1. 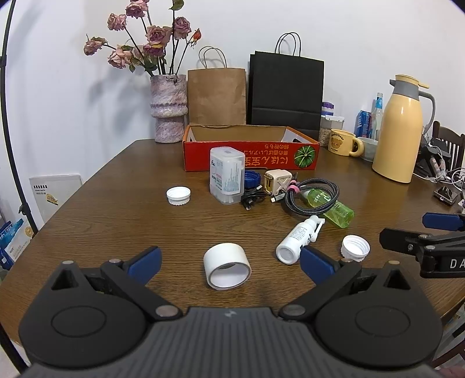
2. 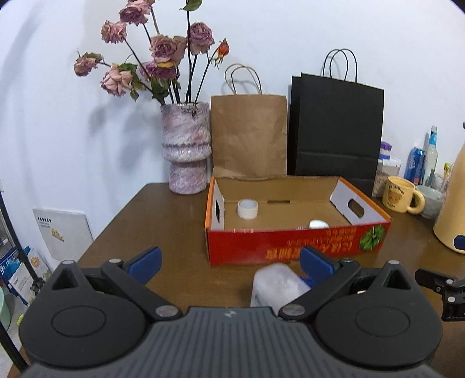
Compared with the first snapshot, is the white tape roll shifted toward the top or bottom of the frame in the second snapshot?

top

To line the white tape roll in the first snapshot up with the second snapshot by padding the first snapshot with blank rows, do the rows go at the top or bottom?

bottom

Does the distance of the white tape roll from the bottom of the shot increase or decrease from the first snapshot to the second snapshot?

increase

